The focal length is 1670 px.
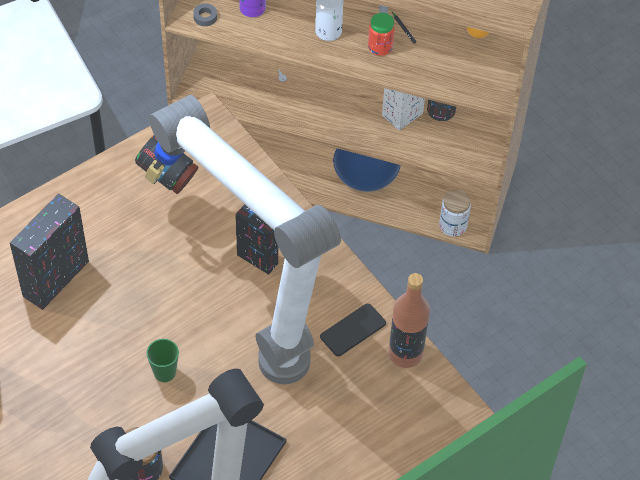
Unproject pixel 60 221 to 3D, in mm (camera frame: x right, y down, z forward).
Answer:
(-549, -39, 3524)

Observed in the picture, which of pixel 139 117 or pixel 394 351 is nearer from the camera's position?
pixel 394 351

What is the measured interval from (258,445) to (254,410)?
694 mm

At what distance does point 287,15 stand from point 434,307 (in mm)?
870

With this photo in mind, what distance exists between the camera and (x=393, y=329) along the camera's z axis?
3.51 metres

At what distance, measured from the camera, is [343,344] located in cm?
361.8

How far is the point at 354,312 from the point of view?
3.66 m

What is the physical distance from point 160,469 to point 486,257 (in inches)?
55.16

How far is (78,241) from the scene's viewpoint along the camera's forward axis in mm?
3630

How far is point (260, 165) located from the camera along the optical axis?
12.750ft

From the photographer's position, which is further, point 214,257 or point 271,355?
point 214,257

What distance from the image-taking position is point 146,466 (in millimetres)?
3358

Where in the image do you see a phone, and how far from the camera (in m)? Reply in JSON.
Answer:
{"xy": [353, 329], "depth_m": 3.639}

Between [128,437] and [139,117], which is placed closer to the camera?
[128,437]

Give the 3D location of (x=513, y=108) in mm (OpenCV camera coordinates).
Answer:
(462, -314, 3979)

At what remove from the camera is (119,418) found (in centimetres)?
351.7

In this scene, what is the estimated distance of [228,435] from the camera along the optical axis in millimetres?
2872

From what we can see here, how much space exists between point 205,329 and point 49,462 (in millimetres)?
449
